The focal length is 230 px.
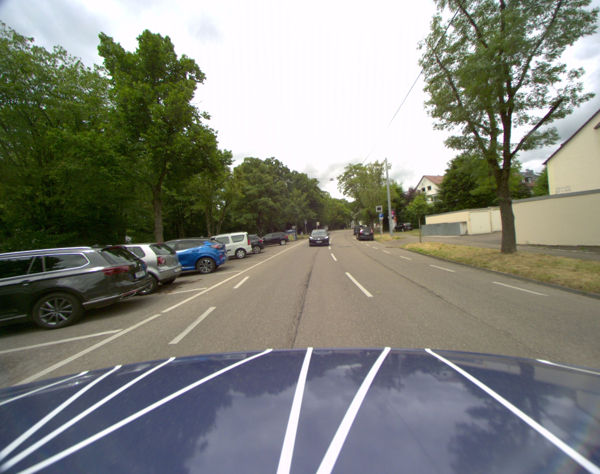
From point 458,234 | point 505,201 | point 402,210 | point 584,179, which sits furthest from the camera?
point 402,210

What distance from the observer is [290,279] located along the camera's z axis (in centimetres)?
789

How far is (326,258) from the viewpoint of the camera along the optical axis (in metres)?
12.7

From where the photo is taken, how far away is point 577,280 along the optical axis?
17.1 feet

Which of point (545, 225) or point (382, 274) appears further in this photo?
point (545, 225)

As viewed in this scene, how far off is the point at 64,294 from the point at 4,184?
40.0ft

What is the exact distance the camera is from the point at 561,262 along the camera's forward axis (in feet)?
22.8

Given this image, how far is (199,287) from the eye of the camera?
744cm

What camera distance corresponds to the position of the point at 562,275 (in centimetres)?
575

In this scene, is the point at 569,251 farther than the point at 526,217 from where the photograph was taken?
No

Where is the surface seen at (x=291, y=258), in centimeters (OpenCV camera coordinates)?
(-44, 123, 1343)

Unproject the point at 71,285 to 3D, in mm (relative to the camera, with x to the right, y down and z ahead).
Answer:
(-4157, 887, 4422)

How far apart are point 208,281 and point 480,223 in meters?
23.7

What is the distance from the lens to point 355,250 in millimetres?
16512

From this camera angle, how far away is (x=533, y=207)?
11.3 metres

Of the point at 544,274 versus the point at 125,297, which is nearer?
the point at 125,297

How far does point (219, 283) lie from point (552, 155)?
3904 cm

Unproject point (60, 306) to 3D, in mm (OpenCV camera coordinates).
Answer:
(-4267, 1236, 4345)

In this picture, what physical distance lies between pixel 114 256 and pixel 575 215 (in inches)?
681

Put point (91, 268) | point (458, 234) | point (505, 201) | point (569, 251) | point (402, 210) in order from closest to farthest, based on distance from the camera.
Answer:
point (91, 268)
point (505, 201)
point (569, 251)
point (458, 234)
point (402, 210)

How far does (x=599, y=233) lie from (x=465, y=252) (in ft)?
16.5

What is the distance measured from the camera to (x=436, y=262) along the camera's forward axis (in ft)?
33.7

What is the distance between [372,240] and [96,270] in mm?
26467
